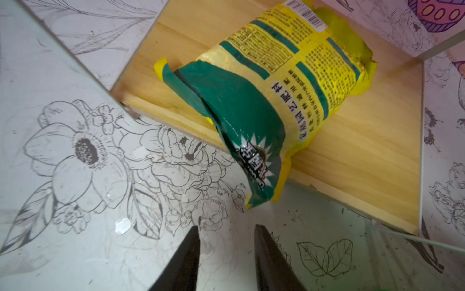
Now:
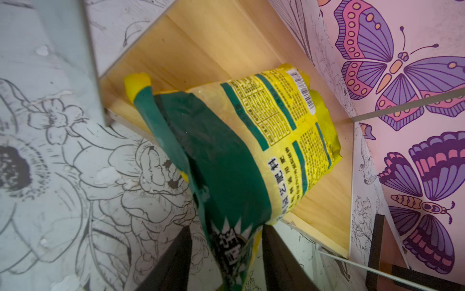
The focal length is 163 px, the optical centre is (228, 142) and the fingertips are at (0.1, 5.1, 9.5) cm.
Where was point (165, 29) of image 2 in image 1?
[158, 33]
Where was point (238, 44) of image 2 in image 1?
[228, 21]
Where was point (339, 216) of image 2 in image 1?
[395, 182]
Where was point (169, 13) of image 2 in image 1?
[160, 19]
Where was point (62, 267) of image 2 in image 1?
[120, 212]
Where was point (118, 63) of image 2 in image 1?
[126, 68]
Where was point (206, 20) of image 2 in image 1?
[193, 13]
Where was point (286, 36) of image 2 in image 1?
out of view
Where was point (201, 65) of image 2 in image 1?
[191, 51]
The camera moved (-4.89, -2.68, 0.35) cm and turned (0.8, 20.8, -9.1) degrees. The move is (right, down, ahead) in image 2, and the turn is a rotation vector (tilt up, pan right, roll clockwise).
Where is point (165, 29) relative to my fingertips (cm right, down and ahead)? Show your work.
Same point in image 1: (158, 33)
Lens distortion: small
Without the rotation = (158, 33) rotated by (-0.8, -20.8, 9.1) degrees = (98, -7)
Disparity in x = 98 - 165 = -67 px
Pixels from centre = 98 - 228 = -130 px
Depth = (focal length * move right - pixels from centre * move ahead) / disparity = (163 * (-4.89) - (-130) * 0.35) / (-67) = (-797.07 - (-45.5)) / (-67) = -751.57 / (-67) = 11.2 cm
Right of the camera ~ -4.3 cm
Down from the camera ~ -7.2 cm
From the fingertips = (right, down, depth) - fingertips = (-4.3, -7.2, 11.2) - (0.1, 5.1, 9.5) = (-4.4, -12.3, 1.7) cm
Would the fingertips close on that exact spot? no
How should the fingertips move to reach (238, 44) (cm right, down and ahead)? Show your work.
Same point in image 1: (228, 21)
Lens distortion: small
Without the rotation = (228, 21) rotated by (-0.8, -20.8, 9.1) degrees = (187, 16)
Disparity in x = 187 - 238 = -51 px
Pixels from centre = 187 - 228 = -41 px
Depth = (focal length * move right - pixels from centre * move ahead) / disparity = (163 * (-4.89) - (-41) * 0.35) / (-51) = (-797.07 - (-14.35)) / (-51) = -782.72 / (-51) = 15.3 cm
Right of the camera ~ 1.0 cm
Down from the camera ~ -8.5 cm
From the fingertips = (right, down, depth) - fingertips = (1.0, -8.5, 15.3) - (0.1, 5.1, 9.5) = (0.9, -13.6, 5.8) cm
Would the fingertips close on that exact spot? no
